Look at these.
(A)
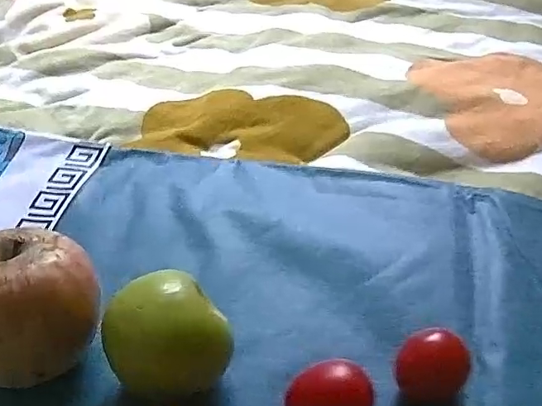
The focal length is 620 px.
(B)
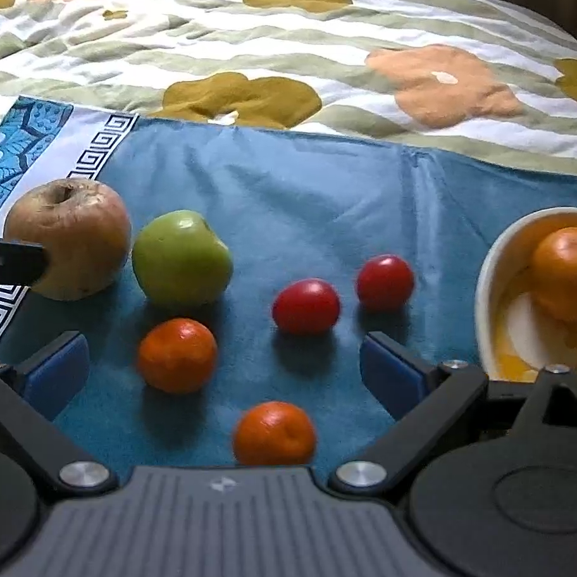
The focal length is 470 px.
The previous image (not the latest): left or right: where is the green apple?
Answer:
Left
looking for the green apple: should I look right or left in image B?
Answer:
Left
